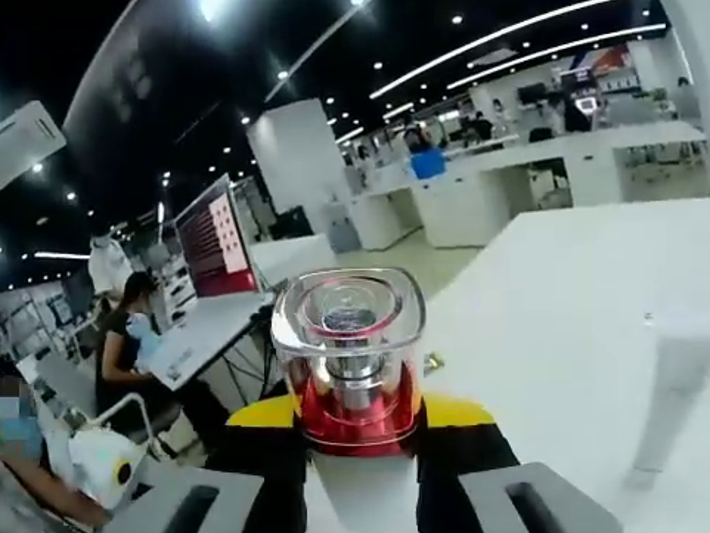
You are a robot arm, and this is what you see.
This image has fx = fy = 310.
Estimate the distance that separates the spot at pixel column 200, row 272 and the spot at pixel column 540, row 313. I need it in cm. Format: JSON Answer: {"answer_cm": 75.0}
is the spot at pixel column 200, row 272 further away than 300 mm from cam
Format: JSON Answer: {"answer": true}
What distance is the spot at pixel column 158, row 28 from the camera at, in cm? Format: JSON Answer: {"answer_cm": 34.9}
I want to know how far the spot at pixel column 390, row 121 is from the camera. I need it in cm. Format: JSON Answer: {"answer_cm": 554.8}
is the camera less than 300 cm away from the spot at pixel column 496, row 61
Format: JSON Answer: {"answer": false}
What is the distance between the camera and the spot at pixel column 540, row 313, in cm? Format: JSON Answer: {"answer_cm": 48.2}
